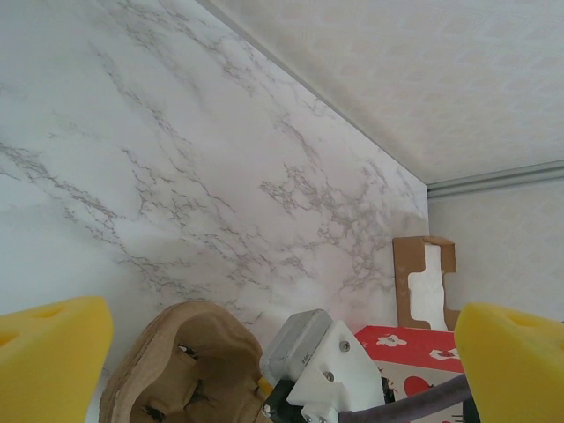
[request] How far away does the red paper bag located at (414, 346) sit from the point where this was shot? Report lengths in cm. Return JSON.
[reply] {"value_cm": 42.5}
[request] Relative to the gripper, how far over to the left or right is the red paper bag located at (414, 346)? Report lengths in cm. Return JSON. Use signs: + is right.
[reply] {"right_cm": 16.1}
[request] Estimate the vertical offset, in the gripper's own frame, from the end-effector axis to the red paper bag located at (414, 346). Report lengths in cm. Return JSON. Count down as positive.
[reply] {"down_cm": 28.4}
